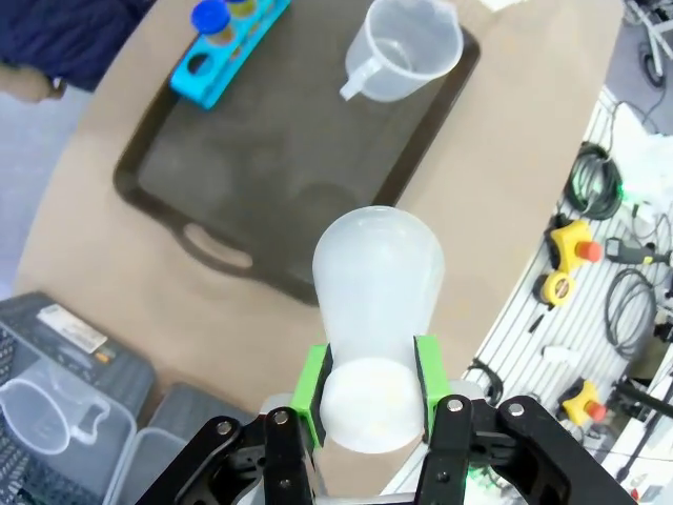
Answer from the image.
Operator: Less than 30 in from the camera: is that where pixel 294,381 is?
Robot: Yes
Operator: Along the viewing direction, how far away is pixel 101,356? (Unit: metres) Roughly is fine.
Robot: 0.35 m
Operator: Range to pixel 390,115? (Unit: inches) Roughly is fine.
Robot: 17 in
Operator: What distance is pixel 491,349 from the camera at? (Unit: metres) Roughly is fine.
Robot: 0.66 m
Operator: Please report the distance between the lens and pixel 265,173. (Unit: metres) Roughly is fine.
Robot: 0.41 m
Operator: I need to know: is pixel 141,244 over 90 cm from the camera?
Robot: No
